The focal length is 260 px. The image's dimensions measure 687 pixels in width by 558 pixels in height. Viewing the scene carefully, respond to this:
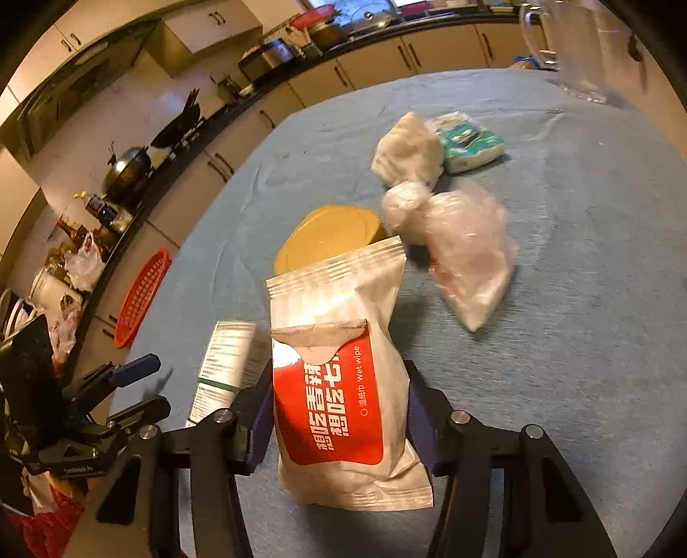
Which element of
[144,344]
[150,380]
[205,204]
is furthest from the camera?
[205,204]

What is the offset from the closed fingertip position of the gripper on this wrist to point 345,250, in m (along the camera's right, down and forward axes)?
(0.002, -0.062, 0.015)

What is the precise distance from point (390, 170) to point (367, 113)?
0.229m

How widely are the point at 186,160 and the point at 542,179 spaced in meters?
1.111

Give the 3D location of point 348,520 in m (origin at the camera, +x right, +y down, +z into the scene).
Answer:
(0.005, 0.110, 0.095)

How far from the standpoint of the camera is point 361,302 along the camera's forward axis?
4.25 inches

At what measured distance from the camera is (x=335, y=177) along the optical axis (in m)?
0.247

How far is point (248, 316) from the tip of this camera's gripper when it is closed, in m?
0.103

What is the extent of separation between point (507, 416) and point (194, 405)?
163mm

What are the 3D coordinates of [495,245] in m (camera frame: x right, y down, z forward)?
(0.069, -0.022, 0.099)

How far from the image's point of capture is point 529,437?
2.26 inches

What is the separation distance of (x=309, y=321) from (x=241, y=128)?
1.273 meters

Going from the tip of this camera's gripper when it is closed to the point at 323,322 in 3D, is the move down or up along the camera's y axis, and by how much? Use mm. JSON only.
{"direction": "up", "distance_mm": 26}

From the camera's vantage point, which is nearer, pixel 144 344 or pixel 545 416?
pixel 545 416

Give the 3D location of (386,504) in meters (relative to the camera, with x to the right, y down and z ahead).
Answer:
(0.021, 0.092, 0.088)

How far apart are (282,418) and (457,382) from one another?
0.080 meters

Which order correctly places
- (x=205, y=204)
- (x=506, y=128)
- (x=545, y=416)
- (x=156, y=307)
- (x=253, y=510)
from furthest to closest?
(x=205, y=204)
(x=156, y=307)
(x=506, y=128)
(x=253, y=510)
(x=545, y=416)

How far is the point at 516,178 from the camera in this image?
14.8 centimetres

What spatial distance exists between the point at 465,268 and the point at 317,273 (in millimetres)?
69

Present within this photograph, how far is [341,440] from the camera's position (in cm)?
9.1

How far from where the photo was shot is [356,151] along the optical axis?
0.259 meters

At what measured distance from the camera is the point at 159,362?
0.201 m

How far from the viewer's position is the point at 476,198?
0.339 ft

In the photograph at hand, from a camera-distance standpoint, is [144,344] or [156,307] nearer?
[144,344]

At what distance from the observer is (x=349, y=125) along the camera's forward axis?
31.2 centimetres

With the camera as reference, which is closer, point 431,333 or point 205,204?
point 431,333

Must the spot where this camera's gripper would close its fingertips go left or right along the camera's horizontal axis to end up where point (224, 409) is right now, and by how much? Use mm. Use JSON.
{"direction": "left", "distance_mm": 40}
